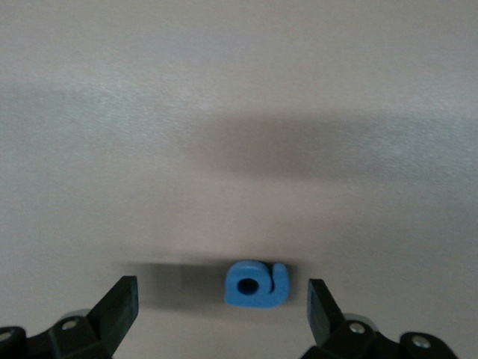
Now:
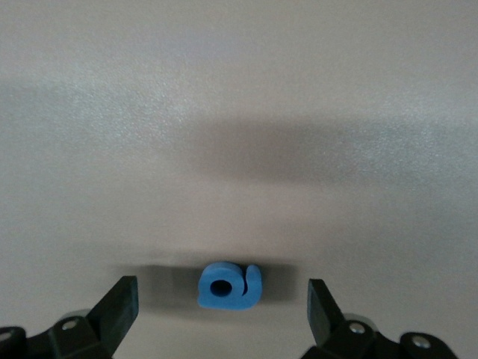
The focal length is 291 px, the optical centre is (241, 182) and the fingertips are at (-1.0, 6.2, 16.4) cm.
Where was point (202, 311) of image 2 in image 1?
[223, 310]
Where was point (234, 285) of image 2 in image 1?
[261, 283]
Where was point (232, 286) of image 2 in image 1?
[259, 284]
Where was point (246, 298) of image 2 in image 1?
[273, 296]
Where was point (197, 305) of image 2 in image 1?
[222, 304]
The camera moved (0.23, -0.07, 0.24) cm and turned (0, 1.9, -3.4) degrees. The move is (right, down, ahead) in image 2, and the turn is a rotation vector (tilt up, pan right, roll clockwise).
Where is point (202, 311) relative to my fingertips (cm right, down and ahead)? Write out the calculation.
Same point in image 1: (223, 310)
Lens distortion: small
Corrected for the turn = (223, 310) rotated by (0, -1.9, 3.4) degrees = (206, 309)
Disparity in x = 206 − 202 = 4 px, too small to triangulate
Estimated depth ≈ 16.4 cm
Right of the camera = (x − centre x) × depth ÷ focal length = (202 − 241) × 16.4 ÷ 291 = -2.2 cm
Down from the camera = (y − centre y) × depth ÷ focal length = (311 − 182) × 16.4 ÷ 291 = 7.3 cm
From the fingertips = (right, down, depth) − fingertips = (-2.2, 7.3, 16.4) − (-1.0, 6.2, 16.4) = (-1.2, 1.1, 0.0) cm
Is that point where the fingertips would close? maybe
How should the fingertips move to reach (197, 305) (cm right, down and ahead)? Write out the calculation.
Same point in image 1: (222, 304)
Lens distortion: small
Corrected for the turn = (222, 304) rotated by (0, -1.9, 3.4) degrees = (205, 303)
Disparity in x = 205 − 197 = 8 px, too small to triangulate
Estimated depth ≈ 16.3 cm
Right of the camera = (x − centre x) × depth ÷ focal length = (197 − 241) × 16.3 ÷ 291 = -2.5 cm
Down from the camera = (y − centre y) × depth ÷ focal length = (305 − 182) × 16.3 ÷ 291 = 6.9 cm
From the fingertips = (right, down, depth) − fingertips = (-2.5, 6.9, 16.3) − (-1.0, 6.2, 16.4) = (-1.5, 0.7, -0.1) cm
Is that point where the fingertips would close? yes
